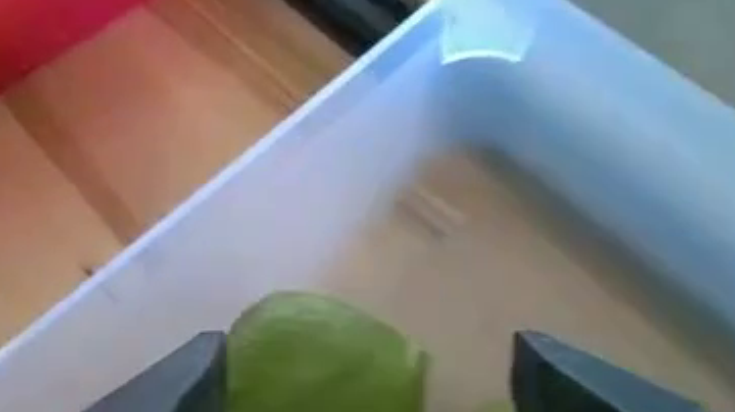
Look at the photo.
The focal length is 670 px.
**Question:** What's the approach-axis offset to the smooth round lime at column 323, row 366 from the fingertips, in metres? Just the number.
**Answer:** 0.017

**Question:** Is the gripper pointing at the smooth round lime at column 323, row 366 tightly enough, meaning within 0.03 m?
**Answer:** Yes.

